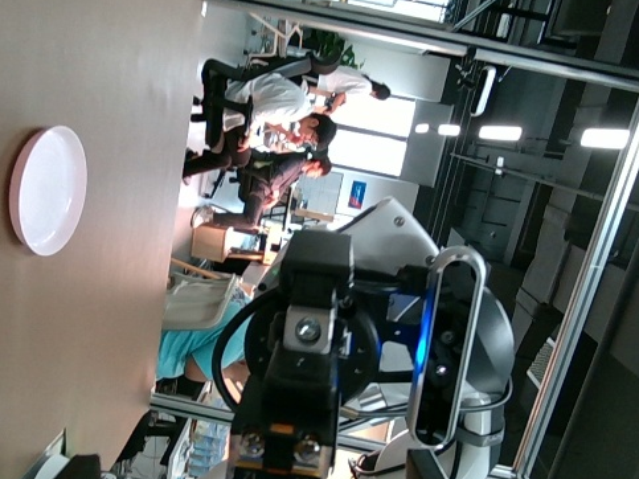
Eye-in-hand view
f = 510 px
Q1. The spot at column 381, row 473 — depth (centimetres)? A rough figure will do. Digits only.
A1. 62

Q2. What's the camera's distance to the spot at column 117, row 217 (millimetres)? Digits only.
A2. 1013

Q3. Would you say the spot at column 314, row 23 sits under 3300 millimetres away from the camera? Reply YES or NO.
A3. YES.

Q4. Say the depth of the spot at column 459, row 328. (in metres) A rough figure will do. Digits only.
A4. 0.29

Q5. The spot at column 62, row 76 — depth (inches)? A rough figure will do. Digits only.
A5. 28

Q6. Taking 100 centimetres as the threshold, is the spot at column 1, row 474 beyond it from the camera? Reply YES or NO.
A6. NO.

